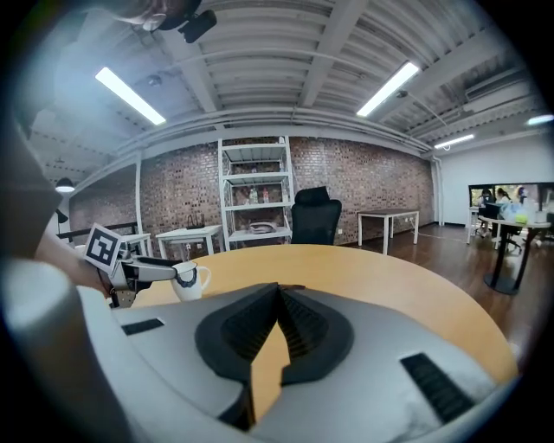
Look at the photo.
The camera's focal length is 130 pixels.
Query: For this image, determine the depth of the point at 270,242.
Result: 233 cm.
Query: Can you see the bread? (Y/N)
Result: N.
